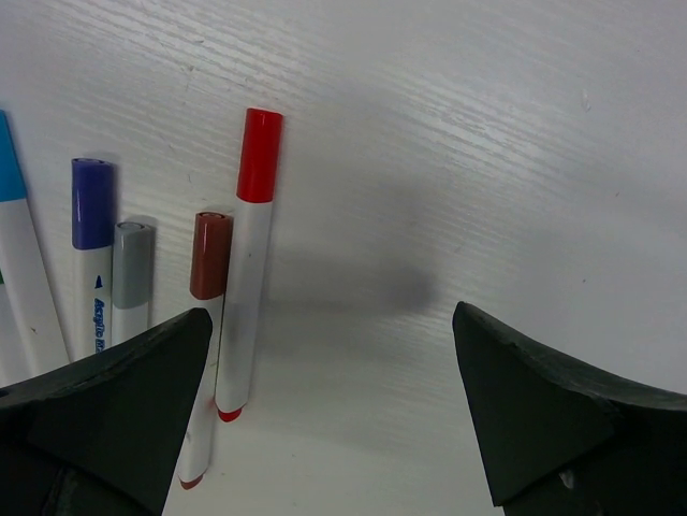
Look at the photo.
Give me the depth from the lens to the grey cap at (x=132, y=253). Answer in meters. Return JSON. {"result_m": 0.154}
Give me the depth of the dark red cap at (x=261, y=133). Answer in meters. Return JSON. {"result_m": 0.141}
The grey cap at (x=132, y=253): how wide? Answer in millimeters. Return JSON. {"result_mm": 14}
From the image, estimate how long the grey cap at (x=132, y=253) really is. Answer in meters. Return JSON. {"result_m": 0.032}
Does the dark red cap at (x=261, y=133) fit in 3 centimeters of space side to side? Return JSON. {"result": true}
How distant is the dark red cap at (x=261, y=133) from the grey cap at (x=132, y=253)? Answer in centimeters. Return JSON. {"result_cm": 6.5}
